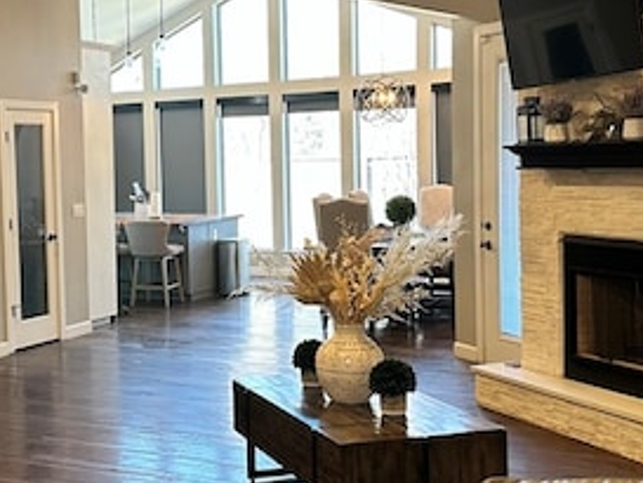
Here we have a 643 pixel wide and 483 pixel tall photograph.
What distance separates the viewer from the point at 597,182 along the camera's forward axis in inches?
220

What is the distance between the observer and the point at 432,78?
38.7ft

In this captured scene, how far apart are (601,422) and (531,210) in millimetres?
1290

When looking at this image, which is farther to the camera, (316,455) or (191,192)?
(191,192)

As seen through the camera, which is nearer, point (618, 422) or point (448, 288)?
point (618, 422)

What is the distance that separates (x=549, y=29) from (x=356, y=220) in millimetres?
4609

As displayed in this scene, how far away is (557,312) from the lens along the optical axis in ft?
19.6

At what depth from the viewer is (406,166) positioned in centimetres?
1219

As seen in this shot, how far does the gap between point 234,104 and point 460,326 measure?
6257mm

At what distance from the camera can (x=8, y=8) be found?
809cm

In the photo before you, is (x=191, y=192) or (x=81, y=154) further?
(x=191, y=192)

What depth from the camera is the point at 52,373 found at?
730 cm

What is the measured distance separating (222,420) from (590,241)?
2.23 m

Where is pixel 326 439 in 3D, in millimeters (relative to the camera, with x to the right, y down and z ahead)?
(11, 732, 3868)

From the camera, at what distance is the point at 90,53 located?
954 cm

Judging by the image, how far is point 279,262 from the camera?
421 cm

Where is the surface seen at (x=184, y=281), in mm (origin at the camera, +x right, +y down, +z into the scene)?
(-1499, 439, 11205)

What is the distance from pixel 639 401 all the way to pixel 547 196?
1233 millimetres

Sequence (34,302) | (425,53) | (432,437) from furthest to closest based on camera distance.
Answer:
(425,53) → (34,302) → (432,437)

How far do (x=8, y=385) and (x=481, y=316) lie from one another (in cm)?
338

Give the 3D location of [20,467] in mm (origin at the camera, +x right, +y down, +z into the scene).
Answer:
(-1495, 1127, 4991)

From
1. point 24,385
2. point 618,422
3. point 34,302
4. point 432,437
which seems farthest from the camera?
point 34,302

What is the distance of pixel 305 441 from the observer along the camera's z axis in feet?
13.3
